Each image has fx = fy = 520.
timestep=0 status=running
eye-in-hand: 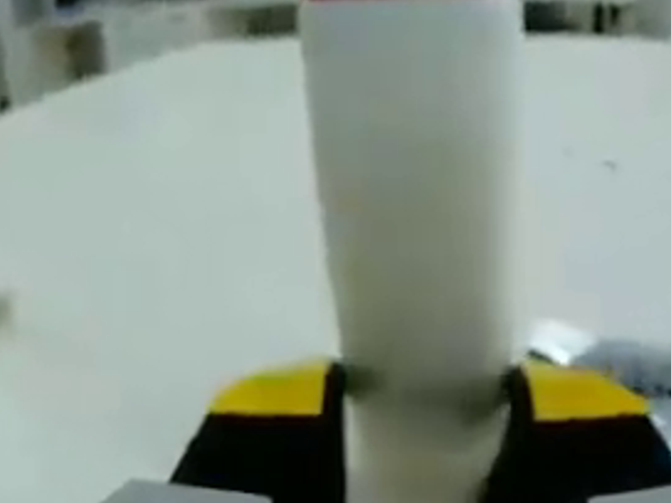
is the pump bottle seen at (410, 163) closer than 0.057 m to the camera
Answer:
no
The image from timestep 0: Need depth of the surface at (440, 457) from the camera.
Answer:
about 0.121 m
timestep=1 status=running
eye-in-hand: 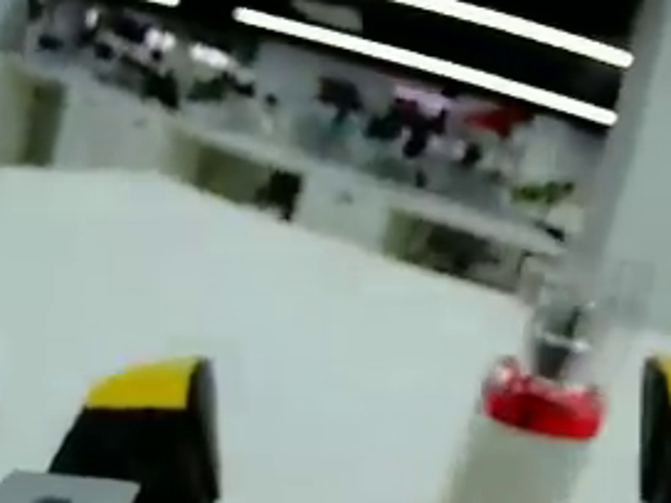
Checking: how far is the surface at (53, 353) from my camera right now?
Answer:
about 0.308 m
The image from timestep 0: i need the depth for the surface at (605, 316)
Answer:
about 0.174 m
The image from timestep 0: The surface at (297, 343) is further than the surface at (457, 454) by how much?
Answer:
about 0.068 m
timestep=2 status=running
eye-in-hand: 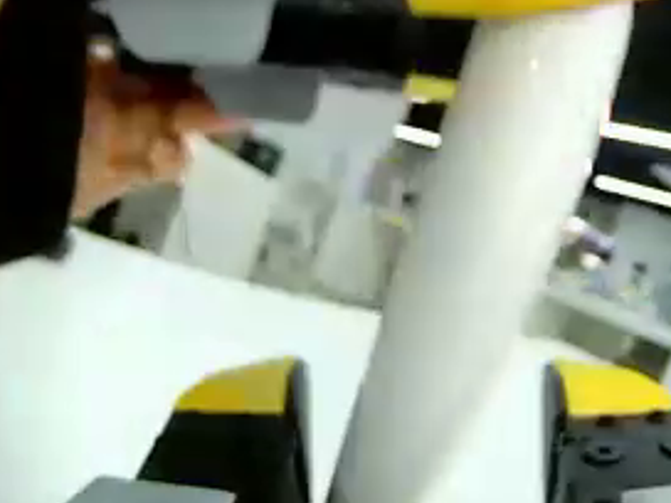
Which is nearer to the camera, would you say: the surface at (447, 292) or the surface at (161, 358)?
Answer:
the surface at (447, 292)
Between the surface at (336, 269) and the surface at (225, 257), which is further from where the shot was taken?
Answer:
the surface at (336, 269)
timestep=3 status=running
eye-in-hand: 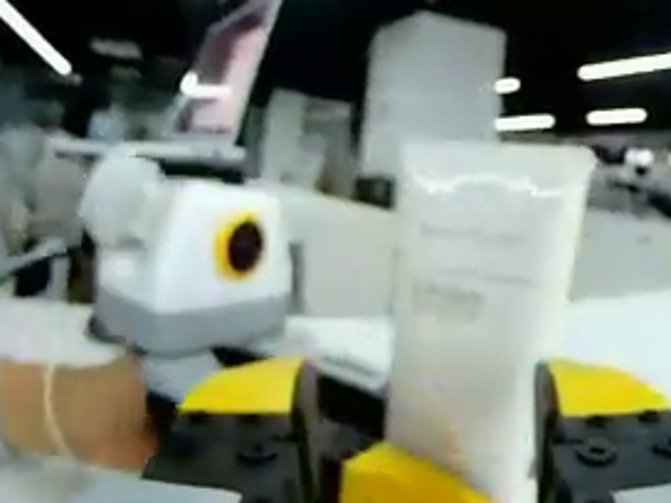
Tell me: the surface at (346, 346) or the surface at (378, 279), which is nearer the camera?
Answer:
the surface at (346, 346)
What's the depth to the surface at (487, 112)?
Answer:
about 4.534 m
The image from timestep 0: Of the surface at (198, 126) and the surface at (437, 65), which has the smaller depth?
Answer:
the surface at (437, 65)
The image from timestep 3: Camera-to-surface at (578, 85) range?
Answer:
about 4.511 m
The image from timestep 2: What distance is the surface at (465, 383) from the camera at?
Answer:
about 0.077 m
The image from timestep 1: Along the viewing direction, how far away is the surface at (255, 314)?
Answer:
about 0.509 m
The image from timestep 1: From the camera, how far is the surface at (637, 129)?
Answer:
about 2.251 m
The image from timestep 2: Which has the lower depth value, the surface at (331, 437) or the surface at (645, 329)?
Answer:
the surface at (331, 437)
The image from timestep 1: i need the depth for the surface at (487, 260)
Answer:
about 3.557 m
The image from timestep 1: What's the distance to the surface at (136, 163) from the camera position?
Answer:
about 2.649 m
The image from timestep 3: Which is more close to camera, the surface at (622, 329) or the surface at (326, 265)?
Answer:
the surface at (622, 329)
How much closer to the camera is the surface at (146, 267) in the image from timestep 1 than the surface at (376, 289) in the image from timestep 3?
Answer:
1.584 m
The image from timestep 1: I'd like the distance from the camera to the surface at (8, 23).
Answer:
about 3.325 m
